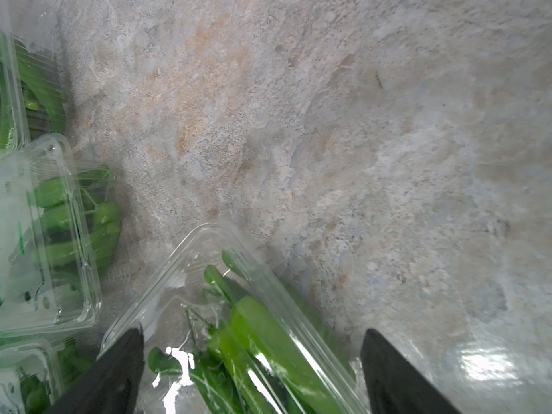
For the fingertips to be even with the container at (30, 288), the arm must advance 7.4 cm.
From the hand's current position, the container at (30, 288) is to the left.
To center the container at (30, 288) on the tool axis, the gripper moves 15.7 cm left and 5.2 cm down.
